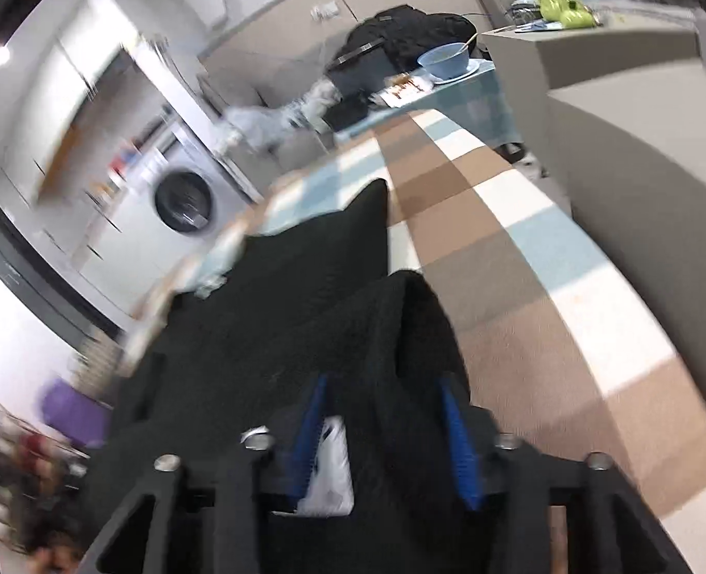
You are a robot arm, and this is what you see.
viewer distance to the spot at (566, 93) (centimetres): 18.2
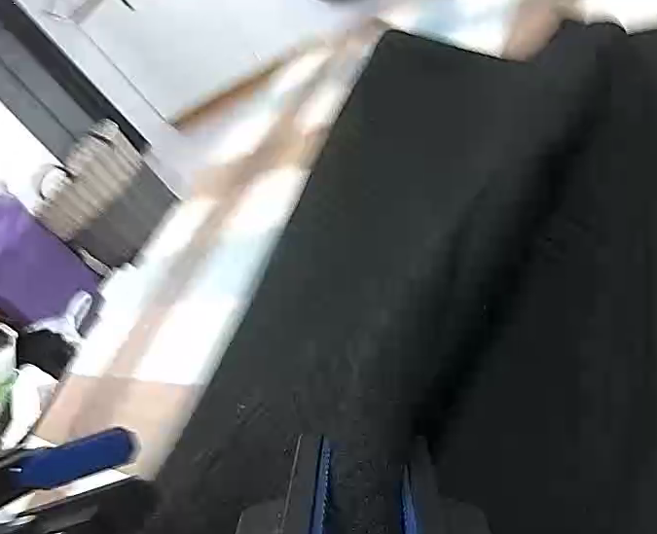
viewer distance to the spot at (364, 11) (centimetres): 236.6
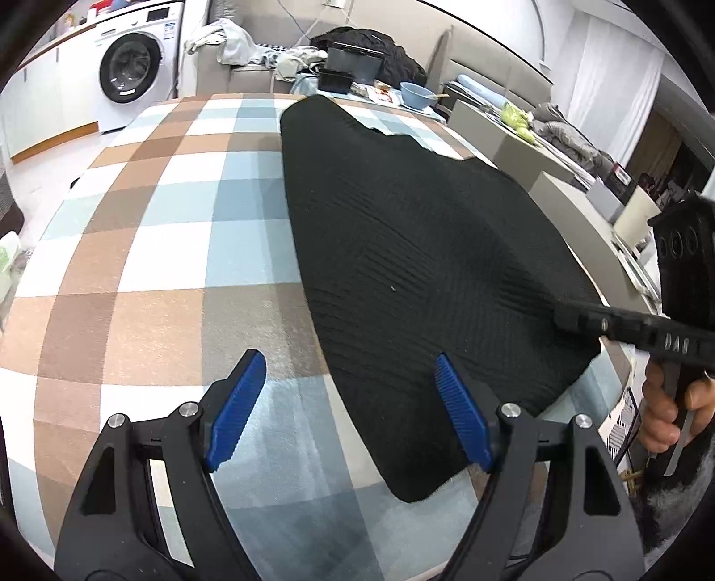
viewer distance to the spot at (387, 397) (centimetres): 13.1
